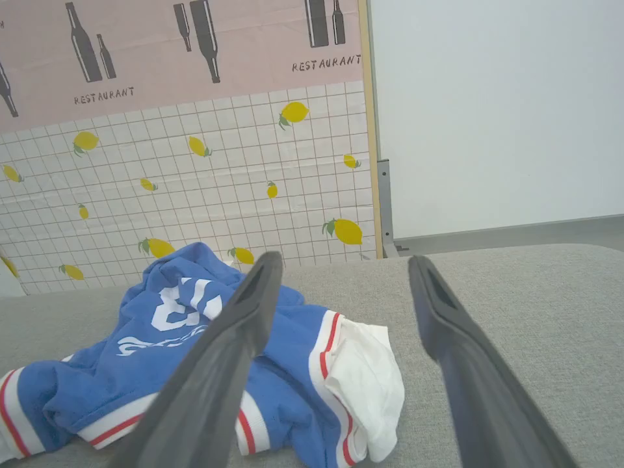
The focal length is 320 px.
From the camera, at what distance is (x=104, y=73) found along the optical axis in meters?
0.769

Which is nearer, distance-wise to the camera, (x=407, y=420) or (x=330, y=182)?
(x=407, y=420)

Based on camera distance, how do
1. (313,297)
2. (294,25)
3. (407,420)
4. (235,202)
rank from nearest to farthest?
(407,420) → (313,297) → (294,25) → (235,202)

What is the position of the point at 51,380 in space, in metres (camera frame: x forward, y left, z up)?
(0.238, 0.191, -0.108)

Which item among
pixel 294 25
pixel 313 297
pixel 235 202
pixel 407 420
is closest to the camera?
pixel 407 420

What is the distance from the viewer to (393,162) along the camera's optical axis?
3.103 ft

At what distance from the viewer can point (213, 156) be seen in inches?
32.57

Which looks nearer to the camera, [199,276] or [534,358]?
[534,358]

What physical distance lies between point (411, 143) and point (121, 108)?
0.770 meters

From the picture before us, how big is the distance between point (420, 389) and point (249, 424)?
12.6cm

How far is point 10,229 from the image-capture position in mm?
974

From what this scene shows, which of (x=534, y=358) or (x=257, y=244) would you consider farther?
(x=257, y=244)

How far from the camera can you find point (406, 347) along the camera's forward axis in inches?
10.89

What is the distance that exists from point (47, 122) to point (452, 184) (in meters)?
1.120

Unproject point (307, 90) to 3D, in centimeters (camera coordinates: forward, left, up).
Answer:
(74.3, 1.0, 33.4)

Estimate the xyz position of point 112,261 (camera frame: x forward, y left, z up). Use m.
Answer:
(0.988, 0.601, -0.084)

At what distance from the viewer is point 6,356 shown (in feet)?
1.146

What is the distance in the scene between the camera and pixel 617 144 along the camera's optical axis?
2.820 ft

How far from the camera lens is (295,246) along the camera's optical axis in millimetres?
909

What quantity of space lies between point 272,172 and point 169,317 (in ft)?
1.744

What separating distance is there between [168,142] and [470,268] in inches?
30.09

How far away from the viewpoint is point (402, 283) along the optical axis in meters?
0.373

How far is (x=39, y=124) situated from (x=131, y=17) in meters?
0.378
